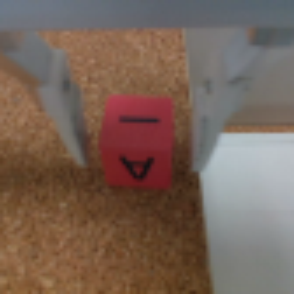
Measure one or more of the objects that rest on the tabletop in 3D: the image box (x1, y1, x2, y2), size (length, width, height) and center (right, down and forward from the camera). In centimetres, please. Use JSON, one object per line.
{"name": "red cube", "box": [98, 94, 175, 189], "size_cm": [3.5, 3.4, 3.6], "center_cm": [-0.4, -0.2, 19.3]}

